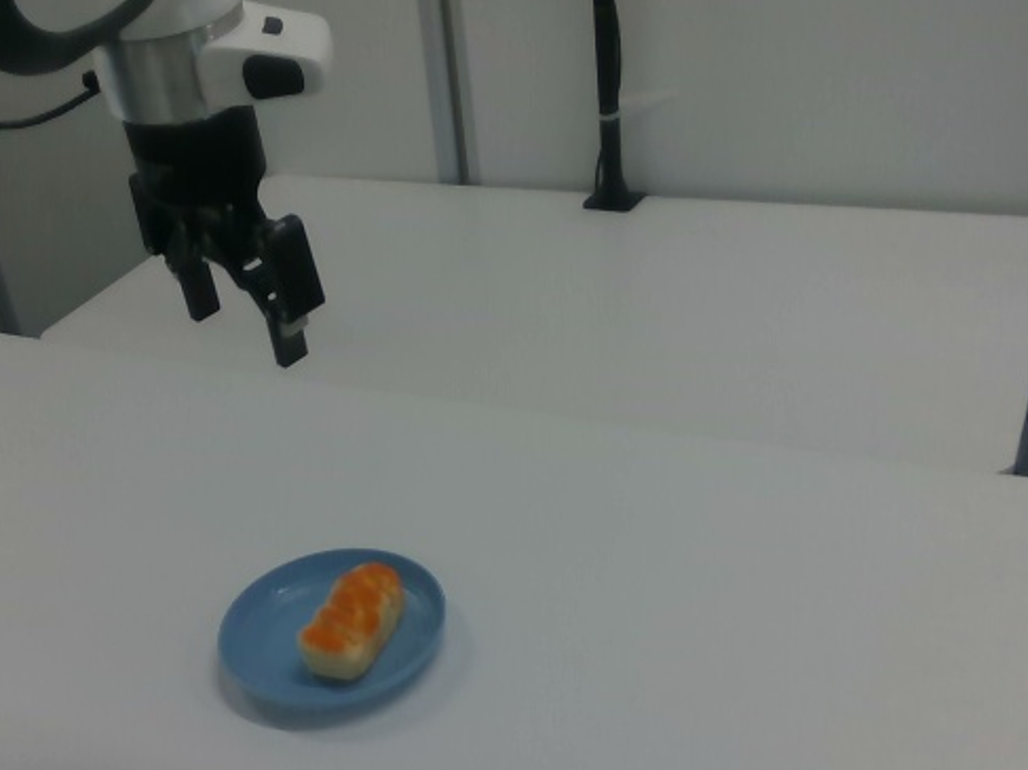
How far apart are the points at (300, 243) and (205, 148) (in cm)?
7.6
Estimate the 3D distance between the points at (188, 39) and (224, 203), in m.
0.100
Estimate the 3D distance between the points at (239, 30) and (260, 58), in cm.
2.0
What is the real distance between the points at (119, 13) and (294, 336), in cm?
22.8
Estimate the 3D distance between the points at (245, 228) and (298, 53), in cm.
11.0
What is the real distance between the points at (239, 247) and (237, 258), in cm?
0.7
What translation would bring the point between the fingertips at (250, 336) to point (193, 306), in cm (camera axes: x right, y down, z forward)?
-4.0, -2.1, 1.3
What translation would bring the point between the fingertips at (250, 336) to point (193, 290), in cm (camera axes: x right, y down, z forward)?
-3.9, -3.2, 0.8
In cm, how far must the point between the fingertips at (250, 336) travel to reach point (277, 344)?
5.1
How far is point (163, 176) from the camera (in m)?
0.729
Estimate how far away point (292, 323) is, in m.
0.785
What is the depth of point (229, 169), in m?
0.732
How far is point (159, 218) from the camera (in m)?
0.826
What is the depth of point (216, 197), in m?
0.737
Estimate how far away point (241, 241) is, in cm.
75.8
